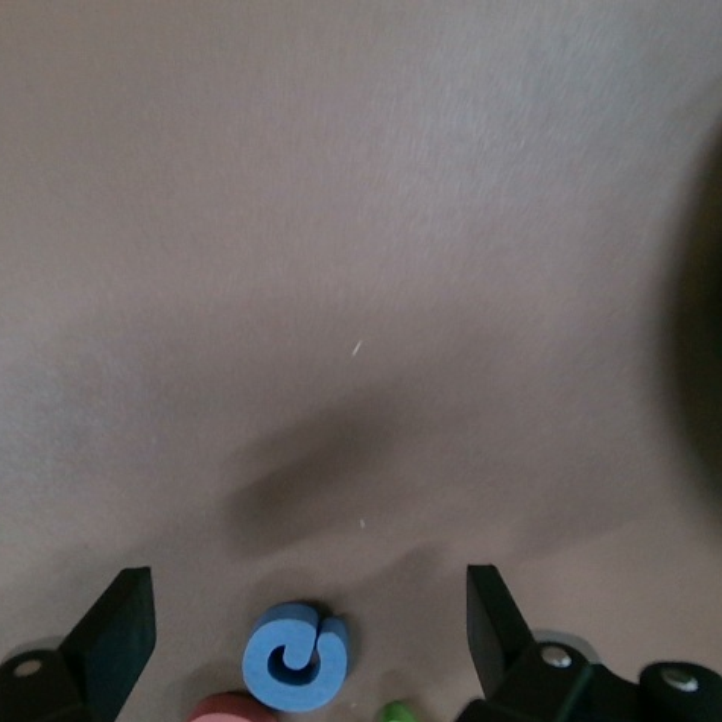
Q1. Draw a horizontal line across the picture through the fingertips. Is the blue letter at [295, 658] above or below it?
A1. The blue letter at [295, 658] appears below the fingertips in the picture.

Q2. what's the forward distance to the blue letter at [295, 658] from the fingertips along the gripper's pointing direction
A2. Estimated 1 cm.

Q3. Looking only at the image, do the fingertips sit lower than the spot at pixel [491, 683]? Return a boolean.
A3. False.

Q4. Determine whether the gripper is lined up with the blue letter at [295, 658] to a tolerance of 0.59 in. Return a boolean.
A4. False

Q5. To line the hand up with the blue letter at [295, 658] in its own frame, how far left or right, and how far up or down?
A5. Go 1 cm left and 3 cm down.

